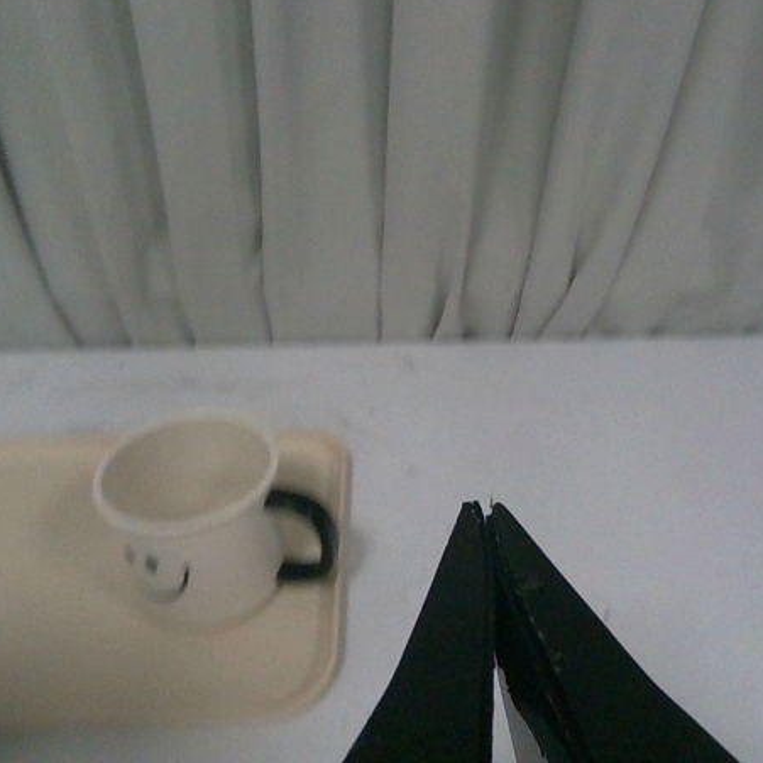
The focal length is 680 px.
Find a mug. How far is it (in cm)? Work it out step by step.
Location: (185, 491)
Opposite edges: (168, 420), (258, 604)
Apparent size = sqrt((258 - 168)^2 + (604 - 420)^2) = 205 px
Real size: about 11.5 cm
Depth = focal length * real size / apparent size = 680 * 11.5 / 205 = 38.1 cm
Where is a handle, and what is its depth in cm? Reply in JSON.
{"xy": [283, 499], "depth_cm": 34.4}
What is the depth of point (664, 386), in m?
0.569
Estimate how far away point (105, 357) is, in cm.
60.5
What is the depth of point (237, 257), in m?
0.547
